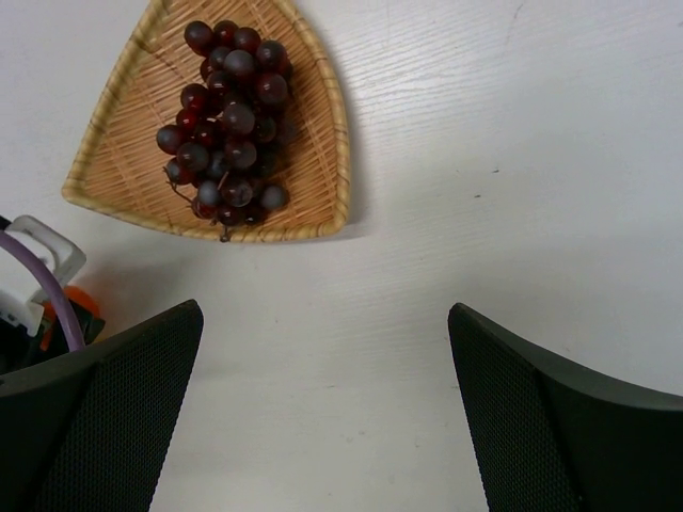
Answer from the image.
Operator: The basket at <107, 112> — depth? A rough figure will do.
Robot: 330 millimeters
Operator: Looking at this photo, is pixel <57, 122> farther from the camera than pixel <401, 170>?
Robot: yes
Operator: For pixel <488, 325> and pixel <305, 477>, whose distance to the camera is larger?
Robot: pixel <305, 477>
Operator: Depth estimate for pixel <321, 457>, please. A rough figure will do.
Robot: 403 millimeters
